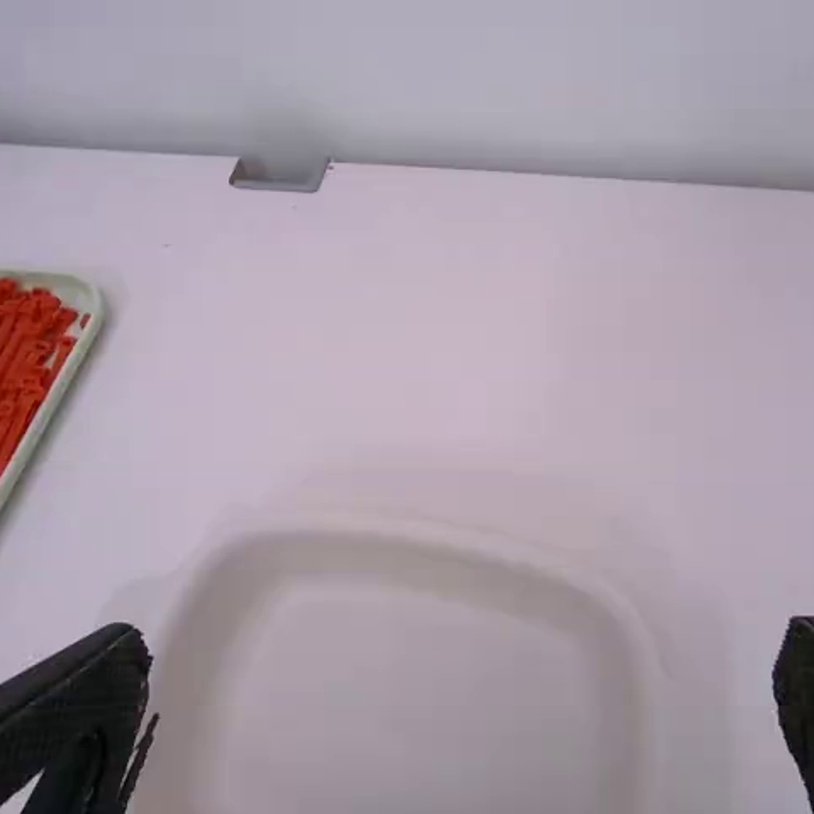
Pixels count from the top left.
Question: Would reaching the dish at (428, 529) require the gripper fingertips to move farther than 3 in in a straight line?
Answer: Yes.

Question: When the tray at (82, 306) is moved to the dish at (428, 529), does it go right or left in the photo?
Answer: Right.

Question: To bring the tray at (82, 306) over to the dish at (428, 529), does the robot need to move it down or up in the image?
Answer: Down.

